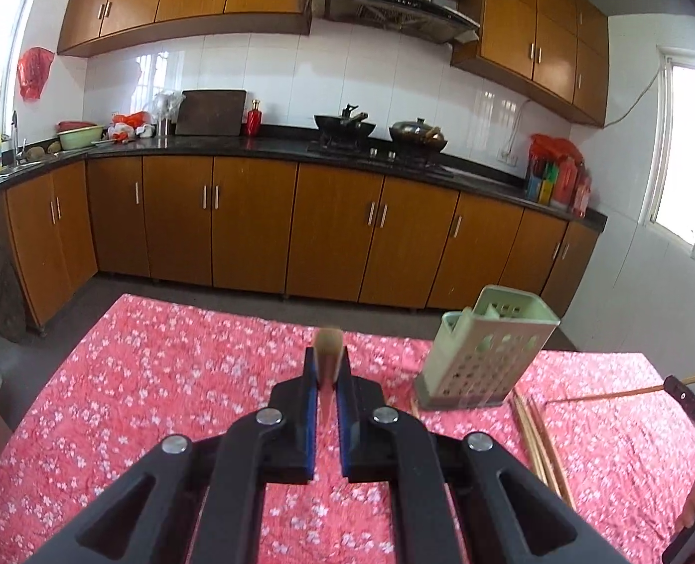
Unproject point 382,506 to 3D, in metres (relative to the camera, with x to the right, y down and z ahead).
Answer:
(0.035, 0.200, 0.219)

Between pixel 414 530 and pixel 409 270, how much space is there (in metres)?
1.507

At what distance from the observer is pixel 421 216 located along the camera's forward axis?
137.3 cm

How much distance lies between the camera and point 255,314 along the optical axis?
141.0 cm

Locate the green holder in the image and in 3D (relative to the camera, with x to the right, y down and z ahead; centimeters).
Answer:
(482, 355), at (14.1, 7.6, 29.1)

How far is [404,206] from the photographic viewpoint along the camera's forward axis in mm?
1342

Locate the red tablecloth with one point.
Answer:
(153, 385)

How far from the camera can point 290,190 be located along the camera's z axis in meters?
1.259

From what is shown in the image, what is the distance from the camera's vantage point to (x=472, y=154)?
1.765 m

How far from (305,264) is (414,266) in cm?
53.7

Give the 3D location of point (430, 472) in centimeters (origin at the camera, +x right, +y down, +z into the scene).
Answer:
(1.8, 3.8, 5.2)

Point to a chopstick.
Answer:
(328,350)

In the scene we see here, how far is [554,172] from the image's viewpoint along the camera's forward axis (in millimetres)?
1604

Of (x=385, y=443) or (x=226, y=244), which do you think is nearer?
(x=385, y=443)

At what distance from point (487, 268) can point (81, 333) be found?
6.694 feet

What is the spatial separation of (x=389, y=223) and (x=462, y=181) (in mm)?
437

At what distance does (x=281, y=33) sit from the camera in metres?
1.306

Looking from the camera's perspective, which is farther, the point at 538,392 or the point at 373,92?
the point at 373,92

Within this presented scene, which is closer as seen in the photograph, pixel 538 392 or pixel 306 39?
pixel 538 392

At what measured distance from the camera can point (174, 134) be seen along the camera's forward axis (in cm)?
147.3
